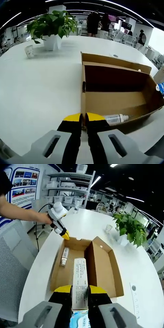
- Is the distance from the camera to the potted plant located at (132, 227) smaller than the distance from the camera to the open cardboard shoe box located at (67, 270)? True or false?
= false
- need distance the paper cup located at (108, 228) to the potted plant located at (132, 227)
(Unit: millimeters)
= 282
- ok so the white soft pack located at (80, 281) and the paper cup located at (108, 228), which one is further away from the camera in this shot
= paper cup
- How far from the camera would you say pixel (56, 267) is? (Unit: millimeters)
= 273
